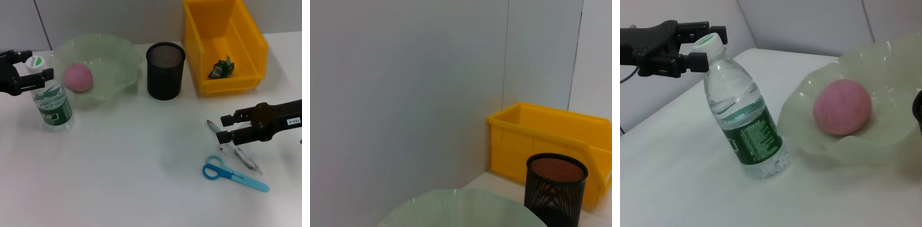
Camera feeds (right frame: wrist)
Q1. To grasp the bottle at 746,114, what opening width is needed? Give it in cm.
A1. Just about 5.8 centimeters.

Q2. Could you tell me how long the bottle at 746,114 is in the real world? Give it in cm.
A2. About 18.0 centimeters, I think.

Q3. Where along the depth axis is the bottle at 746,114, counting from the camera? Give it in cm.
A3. Roughly 44.3 centimeters from the viewpoint.

